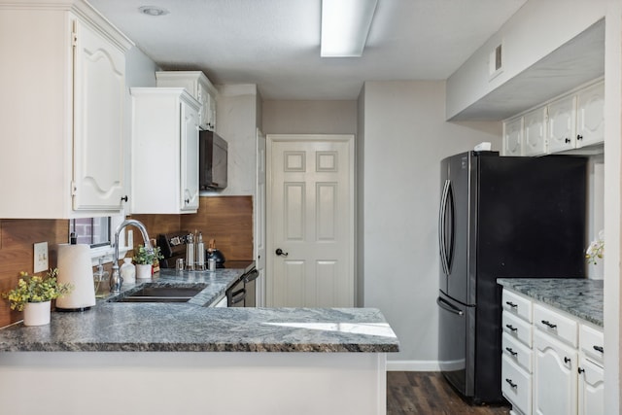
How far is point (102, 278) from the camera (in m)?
2.729
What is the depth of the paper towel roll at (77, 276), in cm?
232.4
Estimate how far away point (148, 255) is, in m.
3.490
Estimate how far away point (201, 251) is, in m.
4.215
